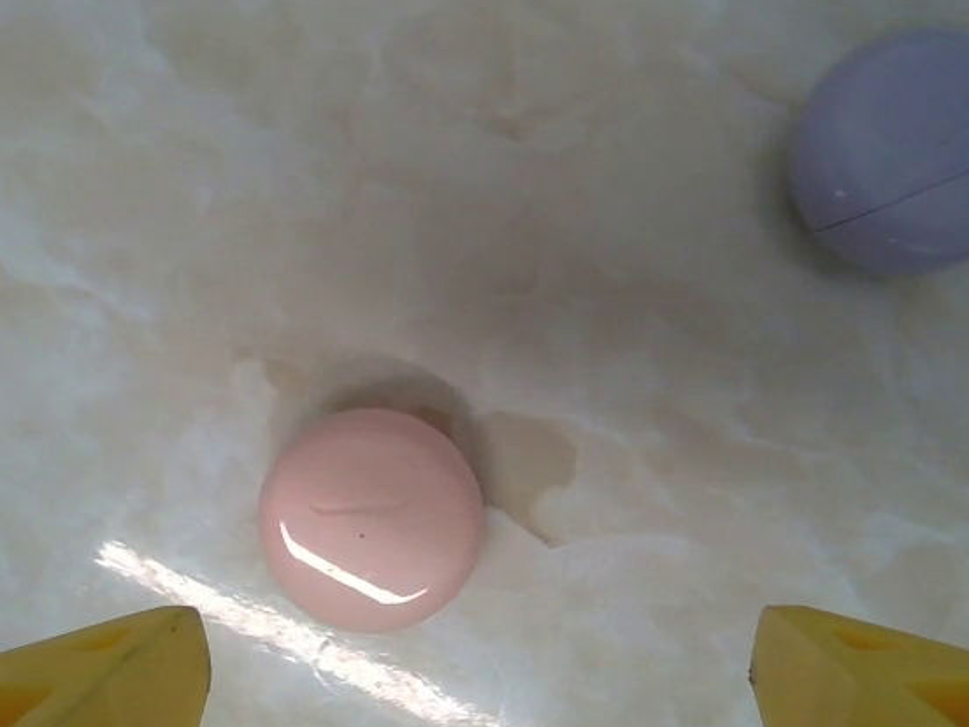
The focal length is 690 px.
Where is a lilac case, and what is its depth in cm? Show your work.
Position in the image: (920, 148)
Edges: (912, 30), (912, 271)
Size in the image = 271 - 30 = 241 px
Actual size ≈ 4.8 cm
Depth = focal length * actual size / size in the image = 690 * 4.8 / 241 = 13.7 cm
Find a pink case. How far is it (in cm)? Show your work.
Position in the image: (373, 518)
Edges: (260, 519), (485, 519)
Size in the image = 485 - 260 = 225 px
Actual size ≈ 4.8 cm
Depth = focal length * actual size / size in the image = 690 * 4.8 / 225 = 14.7 cm
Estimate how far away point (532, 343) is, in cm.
16.0
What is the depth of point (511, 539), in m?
0.16
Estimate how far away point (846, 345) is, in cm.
15.9
